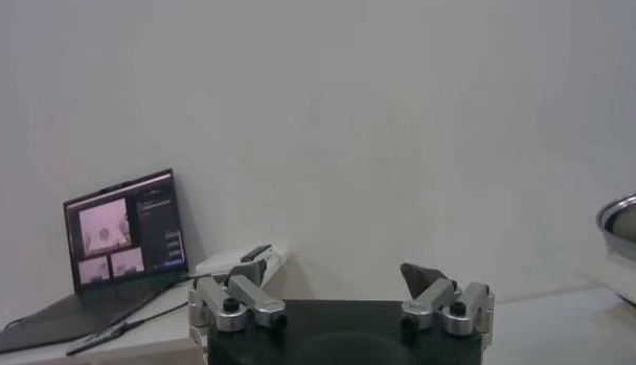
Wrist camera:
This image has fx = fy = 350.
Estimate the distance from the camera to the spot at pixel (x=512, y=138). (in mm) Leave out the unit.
651
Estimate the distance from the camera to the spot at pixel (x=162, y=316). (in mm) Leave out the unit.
572
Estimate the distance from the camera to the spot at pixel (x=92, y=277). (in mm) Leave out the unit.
899
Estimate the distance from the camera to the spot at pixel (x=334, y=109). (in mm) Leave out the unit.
734
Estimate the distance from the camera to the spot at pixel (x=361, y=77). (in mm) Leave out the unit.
712
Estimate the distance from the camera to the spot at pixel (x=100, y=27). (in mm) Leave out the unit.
867
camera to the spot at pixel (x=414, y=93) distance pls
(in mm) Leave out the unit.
688
